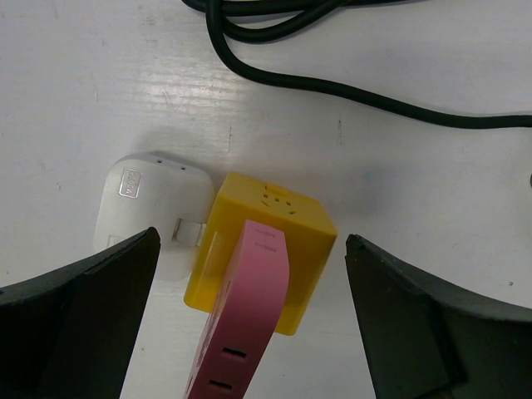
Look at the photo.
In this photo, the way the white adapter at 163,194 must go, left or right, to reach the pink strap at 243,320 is right.
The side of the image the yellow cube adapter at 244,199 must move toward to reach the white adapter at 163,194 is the left.
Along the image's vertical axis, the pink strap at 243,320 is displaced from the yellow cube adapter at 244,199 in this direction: down.
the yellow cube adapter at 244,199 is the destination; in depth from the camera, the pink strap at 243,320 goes farther
